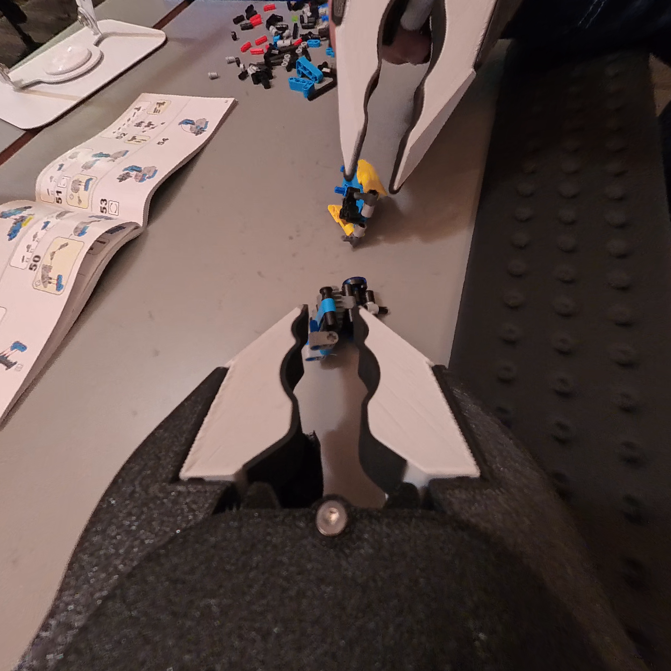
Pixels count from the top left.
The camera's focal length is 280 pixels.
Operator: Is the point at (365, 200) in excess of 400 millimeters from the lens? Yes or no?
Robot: no
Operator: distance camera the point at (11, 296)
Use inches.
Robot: 8 inches
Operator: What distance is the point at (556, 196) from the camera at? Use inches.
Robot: 7 inches
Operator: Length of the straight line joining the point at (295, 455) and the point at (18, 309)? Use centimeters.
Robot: 26 centimeters
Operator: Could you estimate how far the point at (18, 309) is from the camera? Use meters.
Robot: 0.20 meters
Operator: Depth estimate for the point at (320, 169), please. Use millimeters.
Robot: 247 millimeters
